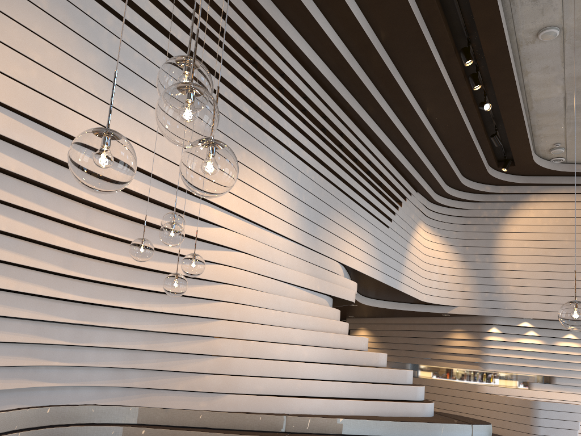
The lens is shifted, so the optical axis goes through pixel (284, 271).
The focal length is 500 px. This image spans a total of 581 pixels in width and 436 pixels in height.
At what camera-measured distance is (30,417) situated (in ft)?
13.5

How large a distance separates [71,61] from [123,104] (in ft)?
1.59

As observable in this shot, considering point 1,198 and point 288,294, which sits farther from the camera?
point 288,294

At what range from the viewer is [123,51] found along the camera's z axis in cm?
383

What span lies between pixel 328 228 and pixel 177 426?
3430 mm

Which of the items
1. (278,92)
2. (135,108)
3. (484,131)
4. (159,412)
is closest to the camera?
(135,108)

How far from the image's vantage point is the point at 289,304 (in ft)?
19.2

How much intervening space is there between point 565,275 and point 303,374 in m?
8.45

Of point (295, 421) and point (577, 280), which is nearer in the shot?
point (295, 421)

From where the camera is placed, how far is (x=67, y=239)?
3737 mm

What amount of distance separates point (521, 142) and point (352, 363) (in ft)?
21.7

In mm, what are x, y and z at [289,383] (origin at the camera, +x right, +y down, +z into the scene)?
(52, 1170, 5262)

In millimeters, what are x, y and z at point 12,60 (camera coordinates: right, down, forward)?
(-1672, -1301, 3075)

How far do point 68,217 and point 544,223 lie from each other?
1090 cm

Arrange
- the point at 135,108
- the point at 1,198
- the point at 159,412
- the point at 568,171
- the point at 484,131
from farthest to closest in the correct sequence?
the point at 568,171
the point at 484,131
the point at 159,412
the point at 135,108
the point at 1,198

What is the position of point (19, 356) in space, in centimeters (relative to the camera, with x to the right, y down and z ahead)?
(-202, 64, 380)

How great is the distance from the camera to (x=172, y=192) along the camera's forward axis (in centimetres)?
436

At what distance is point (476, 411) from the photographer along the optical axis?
12.1 metres

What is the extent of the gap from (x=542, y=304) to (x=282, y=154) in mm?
8138

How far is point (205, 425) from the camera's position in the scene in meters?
4.86

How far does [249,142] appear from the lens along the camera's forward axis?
5.32 metres

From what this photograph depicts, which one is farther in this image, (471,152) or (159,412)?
(471,152)

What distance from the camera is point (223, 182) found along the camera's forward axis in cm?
139
